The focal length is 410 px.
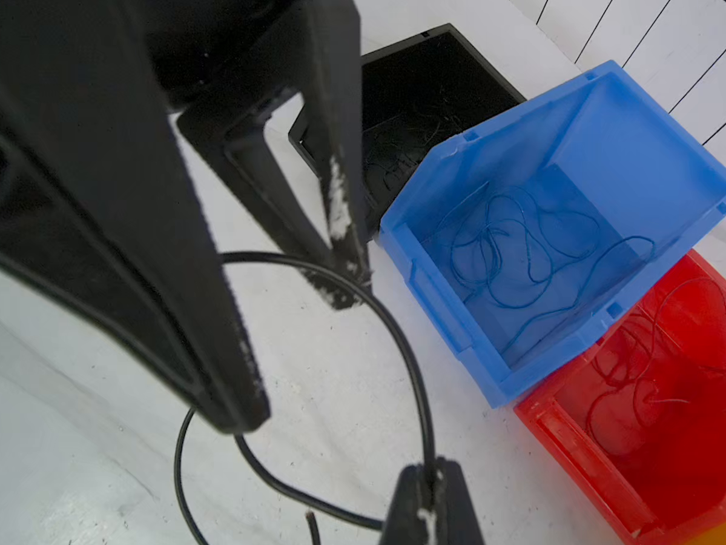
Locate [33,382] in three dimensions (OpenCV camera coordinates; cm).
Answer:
(-21.5, 6.7, 31.5)

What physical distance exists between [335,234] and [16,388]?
307 mm

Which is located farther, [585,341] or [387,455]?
[387,455]

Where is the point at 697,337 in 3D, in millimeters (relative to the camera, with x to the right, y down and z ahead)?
(288, 53, 308)

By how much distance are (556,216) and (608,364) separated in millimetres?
141

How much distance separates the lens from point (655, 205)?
328 mm

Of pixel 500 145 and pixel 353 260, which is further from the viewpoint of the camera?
pixel 500 145

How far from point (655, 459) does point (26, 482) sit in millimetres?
433

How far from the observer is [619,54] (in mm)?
450

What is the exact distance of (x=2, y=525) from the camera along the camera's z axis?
0.28 metres

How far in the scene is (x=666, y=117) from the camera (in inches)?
11.47

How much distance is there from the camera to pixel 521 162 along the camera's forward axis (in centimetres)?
35.7

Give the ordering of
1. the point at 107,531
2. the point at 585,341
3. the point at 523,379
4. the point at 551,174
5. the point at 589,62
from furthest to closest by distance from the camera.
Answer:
the point at 589,62 → the point at 551,174 → the point at 107,531 → the point at 523,379 → the point at 585,341

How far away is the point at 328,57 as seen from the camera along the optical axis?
9.5 cm

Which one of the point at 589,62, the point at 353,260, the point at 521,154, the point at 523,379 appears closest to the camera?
the point at 353,260

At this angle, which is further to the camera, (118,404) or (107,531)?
(118,404)

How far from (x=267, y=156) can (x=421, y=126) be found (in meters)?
0.34

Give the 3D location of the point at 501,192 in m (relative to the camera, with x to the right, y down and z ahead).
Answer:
(0.140, -0.075, 0.387)

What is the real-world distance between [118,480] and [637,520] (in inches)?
13.15

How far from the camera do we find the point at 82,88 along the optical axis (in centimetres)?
6.5

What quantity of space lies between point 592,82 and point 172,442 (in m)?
0.40

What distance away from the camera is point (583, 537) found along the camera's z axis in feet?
0.91

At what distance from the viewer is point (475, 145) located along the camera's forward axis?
27.5 cm
